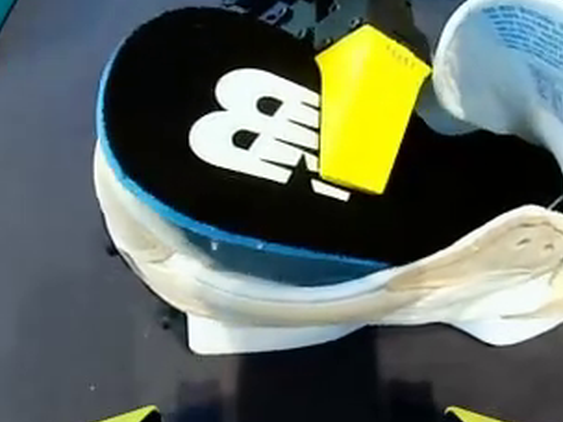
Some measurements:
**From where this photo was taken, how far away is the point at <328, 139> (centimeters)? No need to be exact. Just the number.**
9

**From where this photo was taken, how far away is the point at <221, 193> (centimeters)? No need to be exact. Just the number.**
8

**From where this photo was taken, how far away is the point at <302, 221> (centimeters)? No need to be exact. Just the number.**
9

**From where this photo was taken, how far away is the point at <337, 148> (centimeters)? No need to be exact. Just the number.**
9

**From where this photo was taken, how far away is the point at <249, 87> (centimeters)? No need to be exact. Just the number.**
9

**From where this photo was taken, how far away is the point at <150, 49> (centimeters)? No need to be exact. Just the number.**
8

